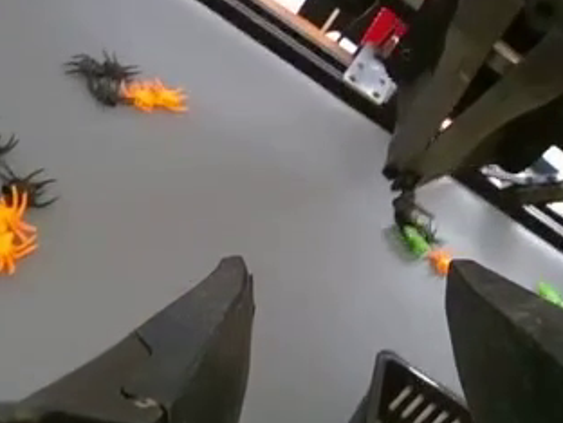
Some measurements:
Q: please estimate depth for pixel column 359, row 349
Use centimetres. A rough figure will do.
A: approx. 35 centimetres
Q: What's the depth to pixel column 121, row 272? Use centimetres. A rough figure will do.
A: approx. 29 centimetres
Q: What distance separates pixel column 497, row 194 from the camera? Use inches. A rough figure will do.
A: approx. 24 inches
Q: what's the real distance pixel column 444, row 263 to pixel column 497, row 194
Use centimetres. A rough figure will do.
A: approx. 19 centimetres
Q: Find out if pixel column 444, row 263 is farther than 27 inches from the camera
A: no
